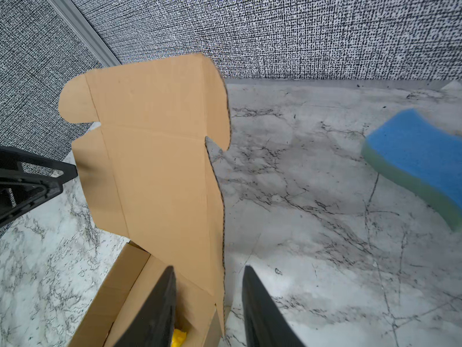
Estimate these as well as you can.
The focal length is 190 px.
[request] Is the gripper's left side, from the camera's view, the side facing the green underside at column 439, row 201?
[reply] no
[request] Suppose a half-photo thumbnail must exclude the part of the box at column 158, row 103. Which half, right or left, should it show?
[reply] right
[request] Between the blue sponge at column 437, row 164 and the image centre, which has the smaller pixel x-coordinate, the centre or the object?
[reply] the centre
